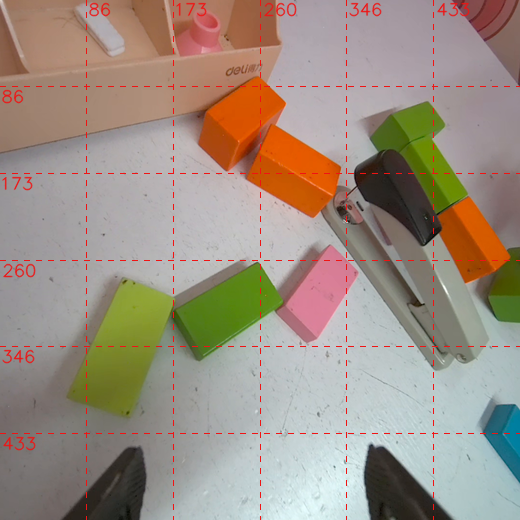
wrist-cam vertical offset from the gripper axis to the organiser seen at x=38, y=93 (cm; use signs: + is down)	-9
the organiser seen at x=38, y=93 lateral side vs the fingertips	left
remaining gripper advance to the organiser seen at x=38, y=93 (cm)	12
